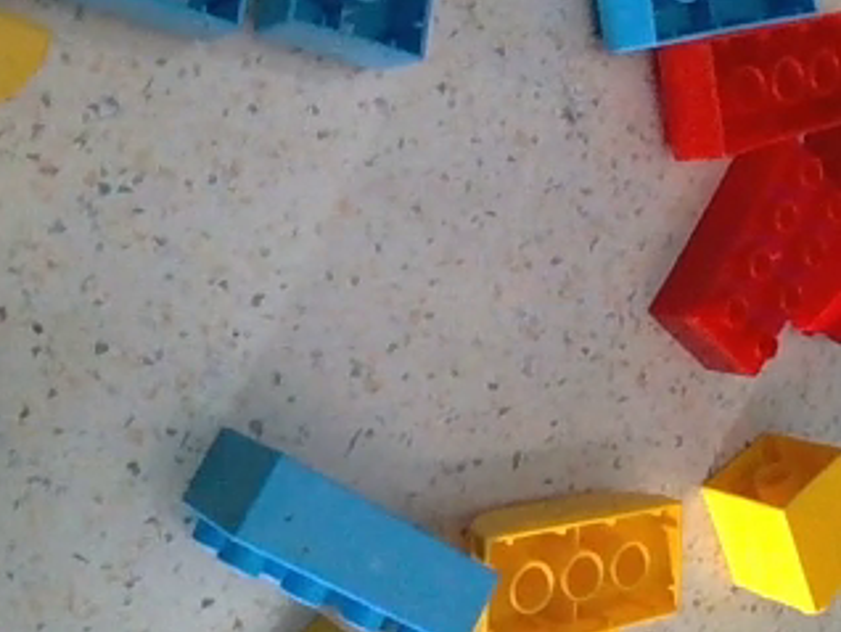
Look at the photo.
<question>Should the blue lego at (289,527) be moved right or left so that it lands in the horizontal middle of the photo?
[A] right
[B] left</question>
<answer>A</answer>
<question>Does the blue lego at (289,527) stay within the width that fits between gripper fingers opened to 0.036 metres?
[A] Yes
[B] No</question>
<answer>A</answer>
